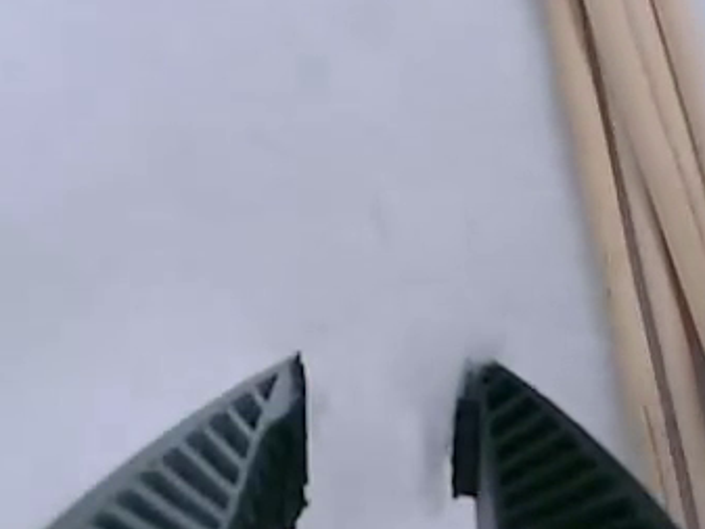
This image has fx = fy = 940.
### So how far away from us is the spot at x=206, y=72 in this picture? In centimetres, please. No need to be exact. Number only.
17

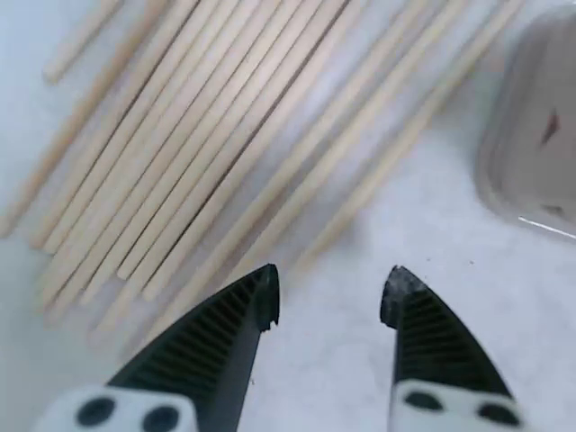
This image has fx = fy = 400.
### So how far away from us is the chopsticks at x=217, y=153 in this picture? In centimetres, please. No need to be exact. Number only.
15

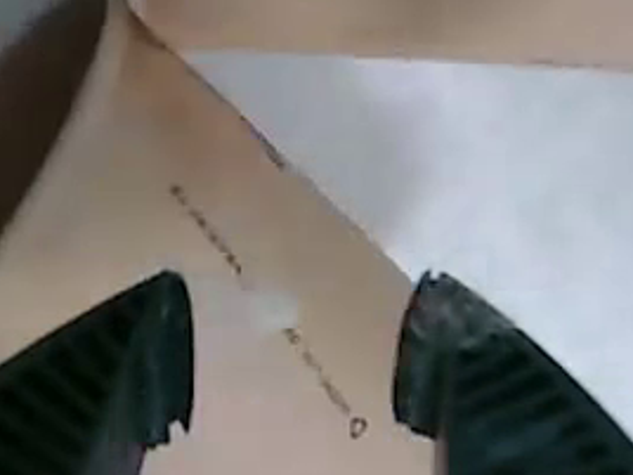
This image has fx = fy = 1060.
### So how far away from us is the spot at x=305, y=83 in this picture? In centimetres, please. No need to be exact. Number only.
20

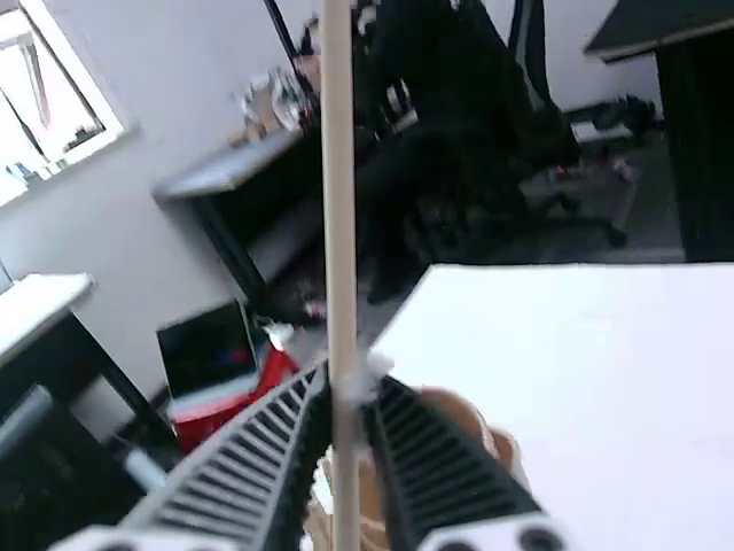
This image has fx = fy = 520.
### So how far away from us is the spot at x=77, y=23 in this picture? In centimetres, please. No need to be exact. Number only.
192

